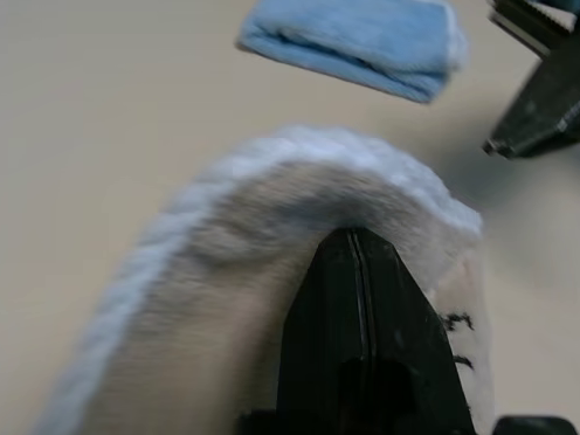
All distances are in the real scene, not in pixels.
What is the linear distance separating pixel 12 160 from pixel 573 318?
0.932ft

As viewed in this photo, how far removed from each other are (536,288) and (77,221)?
0.724 ft

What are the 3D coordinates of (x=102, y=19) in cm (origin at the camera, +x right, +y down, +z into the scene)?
(-13.9, -14.7, 33.7)

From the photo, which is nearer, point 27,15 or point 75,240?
point 75,240

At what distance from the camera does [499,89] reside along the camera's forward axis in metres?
0.354

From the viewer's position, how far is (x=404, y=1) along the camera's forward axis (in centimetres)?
38.0

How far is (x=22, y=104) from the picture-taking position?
0.856ft

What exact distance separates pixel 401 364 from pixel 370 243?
0.032m

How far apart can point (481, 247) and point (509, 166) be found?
0.263ft

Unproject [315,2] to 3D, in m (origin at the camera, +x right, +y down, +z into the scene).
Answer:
(0.020, -0.167, 0.349)

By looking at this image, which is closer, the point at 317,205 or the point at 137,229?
the point at 317,205

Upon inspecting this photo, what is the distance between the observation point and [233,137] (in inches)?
10.48

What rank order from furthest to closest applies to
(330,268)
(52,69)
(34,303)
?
(52,69) > (34,303) > (330,268)

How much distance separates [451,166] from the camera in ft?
0.909

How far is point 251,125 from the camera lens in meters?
0.277

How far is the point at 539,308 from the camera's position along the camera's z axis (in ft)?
0.702

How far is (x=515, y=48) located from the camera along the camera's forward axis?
411mm
